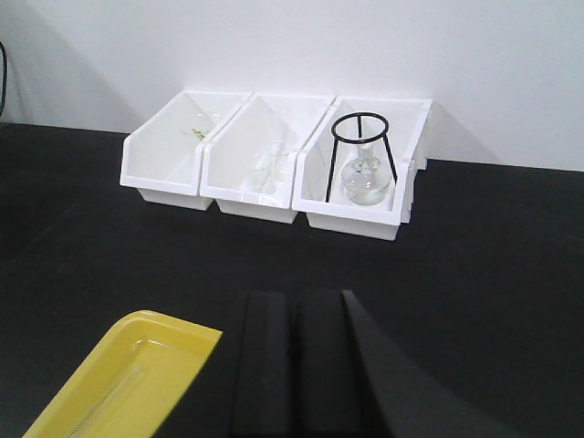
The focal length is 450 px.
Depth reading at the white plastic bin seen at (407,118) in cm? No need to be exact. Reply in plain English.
The distance from the camera to the white plastic bin seen at (407,118) is 73 centimetres.
